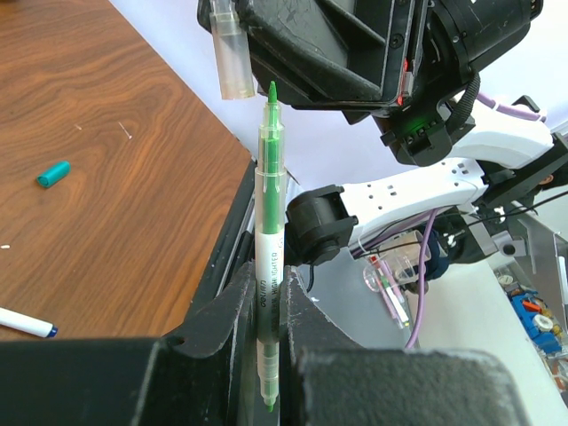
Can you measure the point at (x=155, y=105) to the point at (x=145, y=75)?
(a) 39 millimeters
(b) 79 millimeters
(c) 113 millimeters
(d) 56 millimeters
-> (d)
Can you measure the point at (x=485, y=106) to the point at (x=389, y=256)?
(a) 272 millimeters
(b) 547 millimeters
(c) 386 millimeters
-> (b)
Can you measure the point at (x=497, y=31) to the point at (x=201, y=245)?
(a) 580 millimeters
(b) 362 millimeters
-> (b)
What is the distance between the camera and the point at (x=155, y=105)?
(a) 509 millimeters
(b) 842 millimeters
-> (a)
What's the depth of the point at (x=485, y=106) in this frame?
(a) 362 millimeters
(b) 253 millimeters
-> (a)
